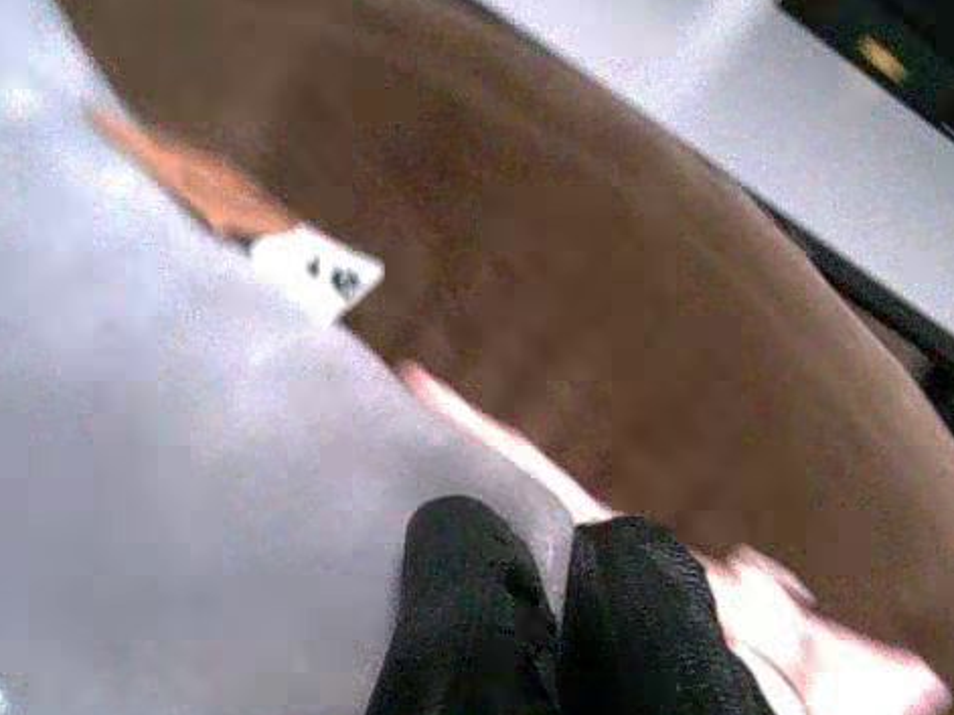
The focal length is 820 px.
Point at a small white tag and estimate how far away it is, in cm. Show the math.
Position in the image: (327, 276)
Edges: (279, 233), (358, 300)
Size in pixels = √((358 - 279)² + (300 - 233)²) = 104 px
Real size ≈ 5.0 cm
Depth = focal length × real size / size in pixels = 820 × 5.0 / 104 = 39.4 cm
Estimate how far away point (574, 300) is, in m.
0.431
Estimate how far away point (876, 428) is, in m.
0.440
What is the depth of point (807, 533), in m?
0.421
